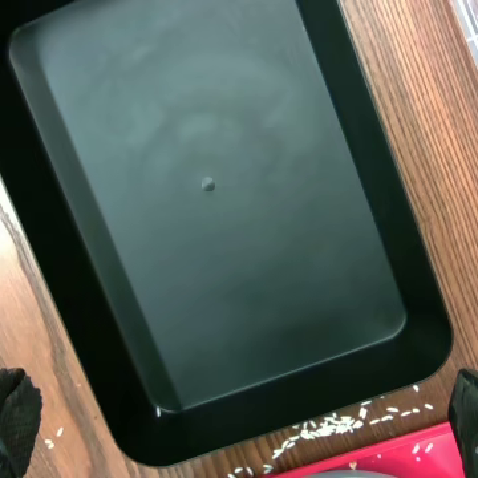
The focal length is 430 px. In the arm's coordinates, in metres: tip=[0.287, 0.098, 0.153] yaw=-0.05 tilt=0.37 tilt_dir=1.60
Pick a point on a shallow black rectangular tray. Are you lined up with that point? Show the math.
Shallow black rectangular tray: pixel (178, 114)
Going straight down, the gripper lands at: (252, 272)
Gap right in the picture: about -0.045 m
Gap up in the picture: about 0.093 m
Picture right, in the arm's axes = (cos(yaw), sin(yaw)) = (cos(-0.05), sin(-0.05)) = (0.999, -0.050)
Picture up, in the arm's axes = (-sin(yaw), cos(yaw)) = (0.050, 0.999)
Move = gap right * picture right + gap up * picture up = -0.045 * (0.999, -0.050) + 0.093 * (0.050, 0.999) = (-0.040, 0.095) m
Goal = tip + move = (0.287, 0.098) + (-0.040, 0.095) = (0.247, 0.193) m
Length of the move = sqrt((-0.040)^2 + 0.095^2) = 0.103 m
Lined up (within 0.02 m)? 0.103 >= 0.02, so no
